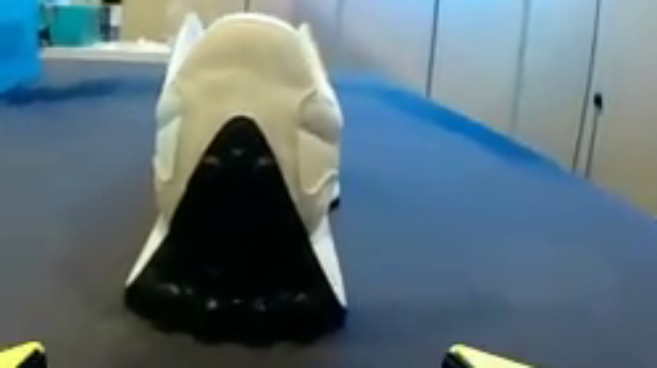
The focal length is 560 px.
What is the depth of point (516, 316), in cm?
23.1
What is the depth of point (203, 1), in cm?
243.3
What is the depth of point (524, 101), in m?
2.284
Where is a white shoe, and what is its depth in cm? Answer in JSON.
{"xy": [240, 264], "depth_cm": 20.5}
